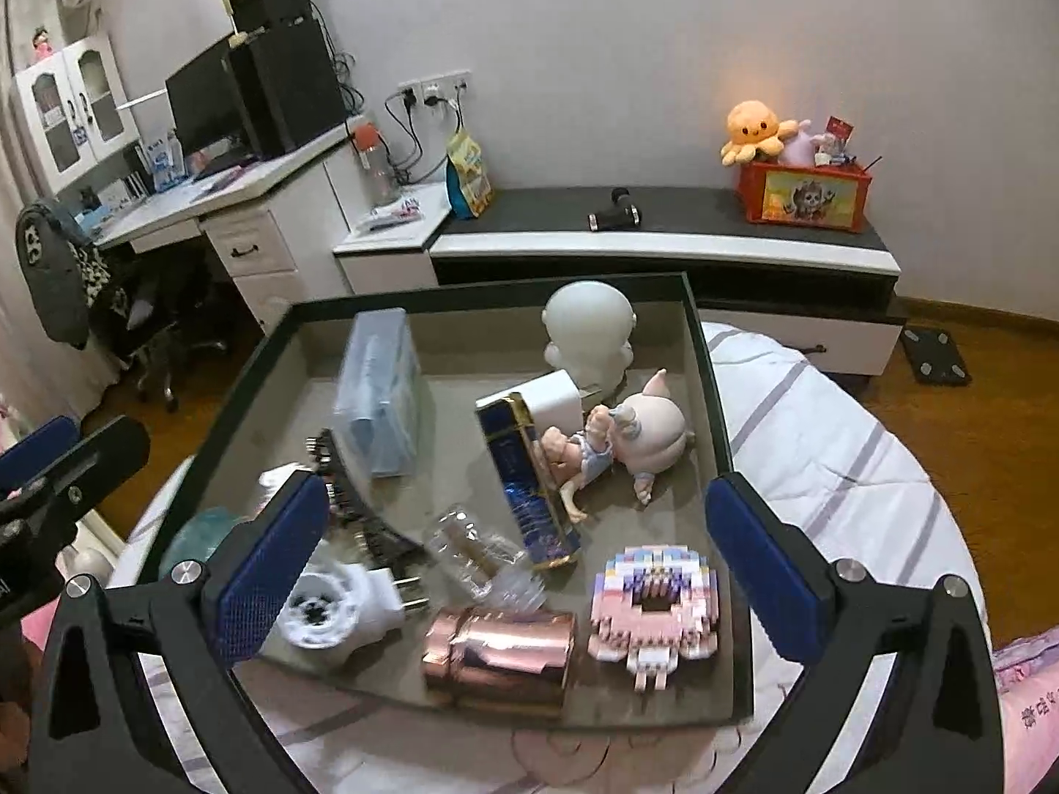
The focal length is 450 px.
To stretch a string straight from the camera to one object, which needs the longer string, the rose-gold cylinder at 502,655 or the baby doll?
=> the baby doll
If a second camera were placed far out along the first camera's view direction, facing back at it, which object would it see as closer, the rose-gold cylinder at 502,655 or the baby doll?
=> the baby doll
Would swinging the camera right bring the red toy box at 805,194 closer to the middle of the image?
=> yes
